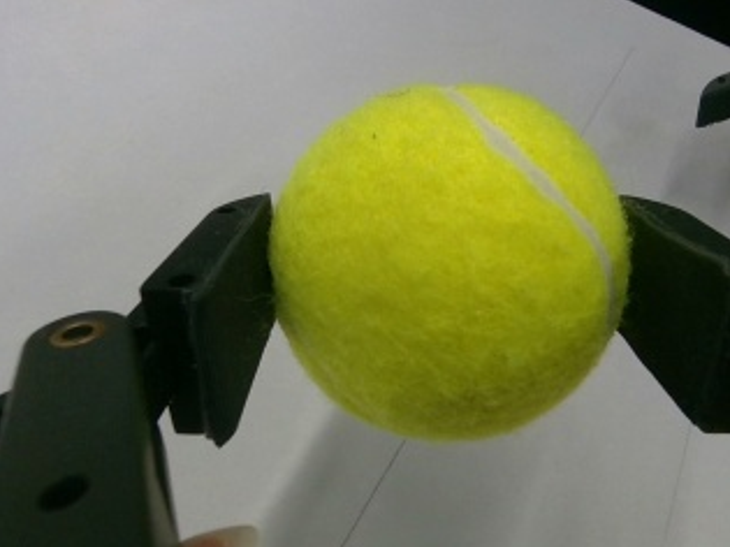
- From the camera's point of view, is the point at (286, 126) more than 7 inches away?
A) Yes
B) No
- A
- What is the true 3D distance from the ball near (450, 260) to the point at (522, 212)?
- 0.4 inches.
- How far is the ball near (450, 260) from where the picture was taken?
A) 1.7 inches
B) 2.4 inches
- B
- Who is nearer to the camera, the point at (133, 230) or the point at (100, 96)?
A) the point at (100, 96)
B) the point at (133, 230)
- B
